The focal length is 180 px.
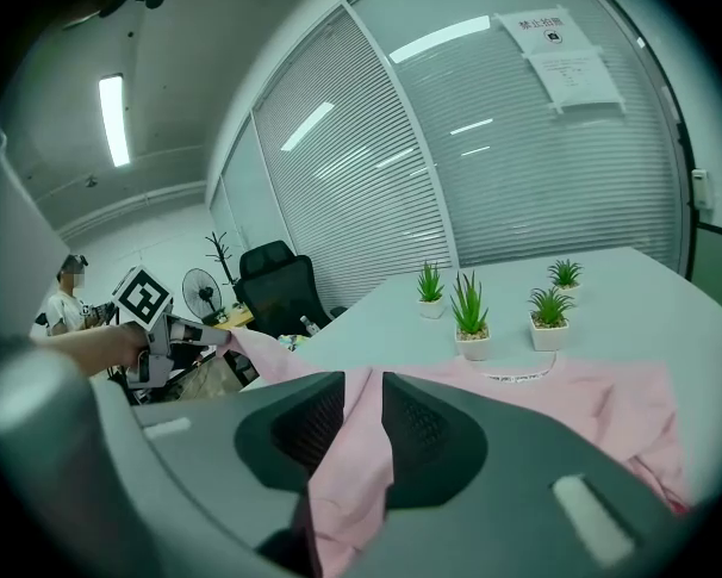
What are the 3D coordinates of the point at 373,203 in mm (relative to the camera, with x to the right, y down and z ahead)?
(59, -416, 822)

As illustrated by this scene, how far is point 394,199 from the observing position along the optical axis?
0.756 m

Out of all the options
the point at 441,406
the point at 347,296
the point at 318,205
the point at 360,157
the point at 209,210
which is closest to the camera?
the point at 441,406

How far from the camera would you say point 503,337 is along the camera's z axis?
0.833ft

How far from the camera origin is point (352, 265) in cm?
106.6

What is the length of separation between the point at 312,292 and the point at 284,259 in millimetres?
286

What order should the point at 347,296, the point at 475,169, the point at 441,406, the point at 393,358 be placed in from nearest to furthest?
1. the point at 441,406
2. the point at 393,358
3. the point at 475,169
4. the point at 347,296

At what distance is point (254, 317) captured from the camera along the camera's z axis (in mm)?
1068

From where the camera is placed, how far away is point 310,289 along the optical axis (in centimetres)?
118.0

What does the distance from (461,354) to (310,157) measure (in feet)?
3.898

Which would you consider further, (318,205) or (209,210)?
(209,210)

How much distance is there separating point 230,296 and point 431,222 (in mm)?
2726

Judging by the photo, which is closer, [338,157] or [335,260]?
[338,157]

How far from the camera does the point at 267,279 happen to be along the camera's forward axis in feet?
3.573

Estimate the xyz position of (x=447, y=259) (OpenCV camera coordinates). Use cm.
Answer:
(37.5, -13.0, 73.0)

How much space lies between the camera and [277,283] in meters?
1.109

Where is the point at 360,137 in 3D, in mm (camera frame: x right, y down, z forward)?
(-7, -716, 705)

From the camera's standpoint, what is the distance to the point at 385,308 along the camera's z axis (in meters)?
0.553

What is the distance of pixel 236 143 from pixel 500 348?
240.7cm

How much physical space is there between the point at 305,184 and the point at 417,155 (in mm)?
711

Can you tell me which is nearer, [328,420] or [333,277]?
[328,420]

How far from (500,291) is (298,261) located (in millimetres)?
1100

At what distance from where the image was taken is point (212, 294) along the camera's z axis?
2.237m
